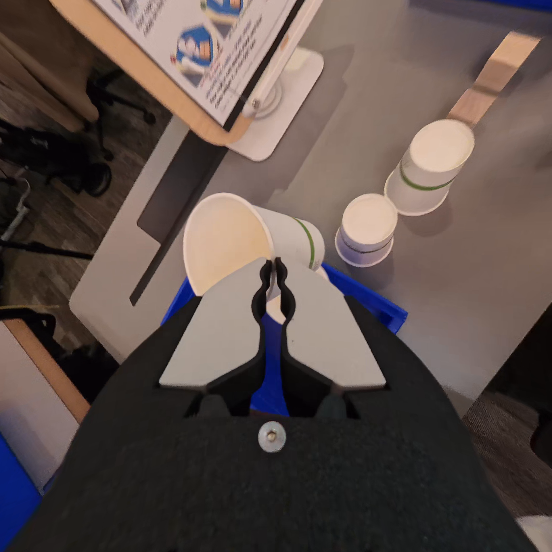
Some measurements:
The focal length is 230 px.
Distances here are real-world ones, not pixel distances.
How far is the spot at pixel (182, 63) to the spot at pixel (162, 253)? approx 337 mm
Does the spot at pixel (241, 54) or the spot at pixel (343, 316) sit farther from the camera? It would be the spot at pixel (241, 54).
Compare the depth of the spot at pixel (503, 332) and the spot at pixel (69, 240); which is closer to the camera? It's the spot at pixel (503, 332).
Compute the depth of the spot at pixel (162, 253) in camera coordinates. Depth: 505 mm.
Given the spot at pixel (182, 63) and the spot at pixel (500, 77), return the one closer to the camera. The spot at pixel (182, 63).
